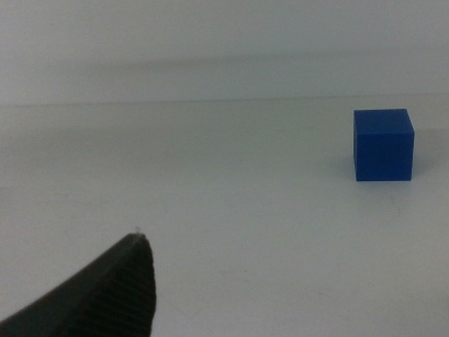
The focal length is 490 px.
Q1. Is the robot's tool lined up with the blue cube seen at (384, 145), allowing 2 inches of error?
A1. no

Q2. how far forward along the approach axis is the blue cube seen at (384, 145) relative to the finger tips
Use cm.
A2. 30.8 centimetres

